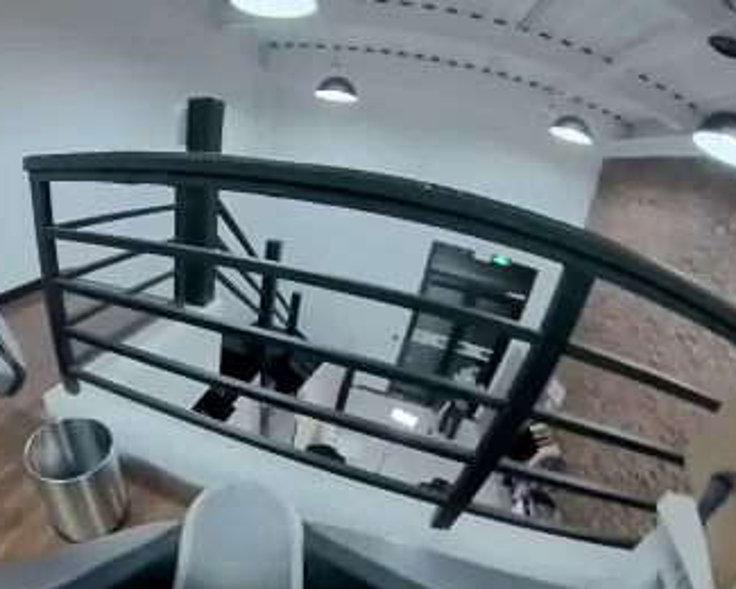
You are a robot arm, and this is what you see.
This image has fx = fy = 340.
**Question:** Could you check if the spot at pixel (211, 211) is closer to the camera than 0.7 metres? True or false?
**Answer:** False.

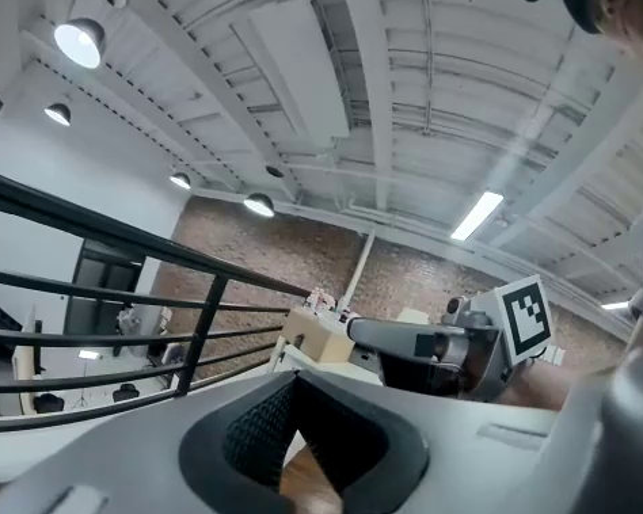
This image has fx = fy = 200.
**Question:** Could you check if the spot at pixel (111, 244) is closer to the camera than 0.2 metres? True or false?
**Answer:** False.

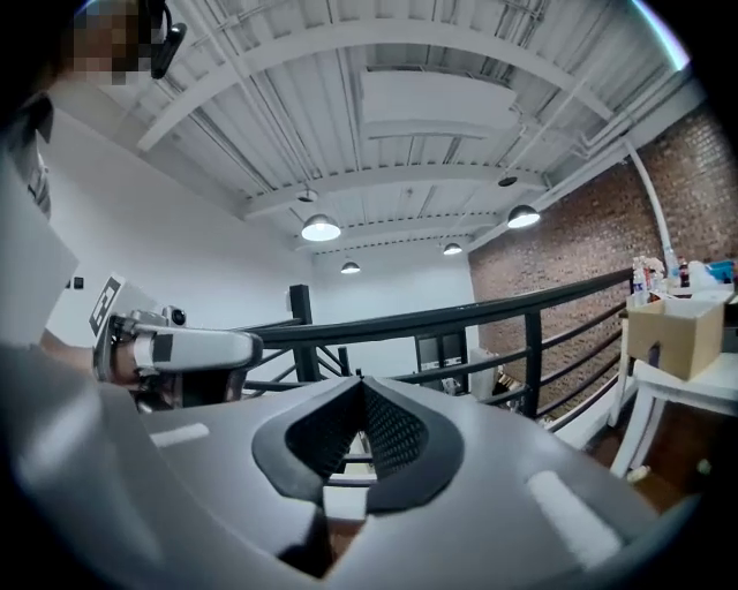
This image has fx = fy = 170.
**Question:** Could you check if the spot at pixel (283, 232) is closer to the camera than 5 metres? True or false?
**Answer:** True.

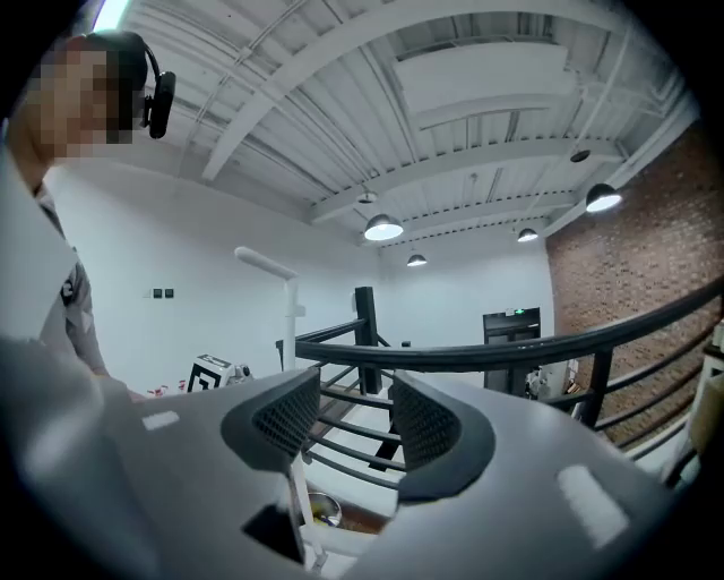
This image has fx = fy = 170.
**Question:** Could you check if the spot at pixel (320, 427) is closer to the camera than 2 metres? True or false?
**Answer:** True.

